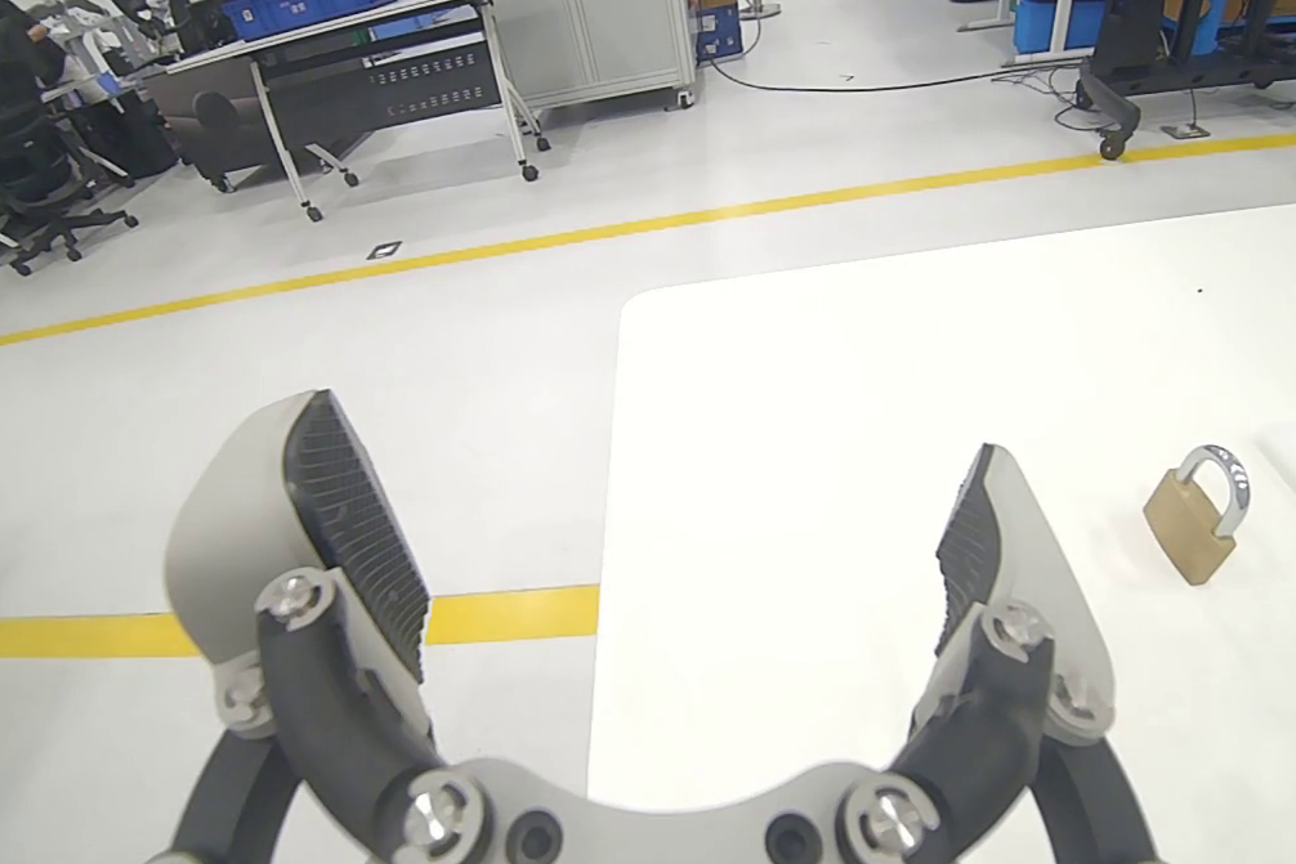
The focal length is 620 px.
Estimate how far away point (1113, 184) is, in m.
1.782
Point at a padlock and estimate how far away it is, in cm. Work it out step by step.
Location: (1196, 514)
Edges: (1168, 471), (1235, 546)
Size in the image = √((1235 − 1168)² + (546 − 471)²) = 101 px
Physical size ≈ 4.1 cm
Distance = focal length × physical size / size in the image = 620 × 4.1 / 101 = 25.2 cm
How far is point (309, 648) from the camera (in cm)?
7.5
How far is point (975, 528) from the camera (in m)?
0.105
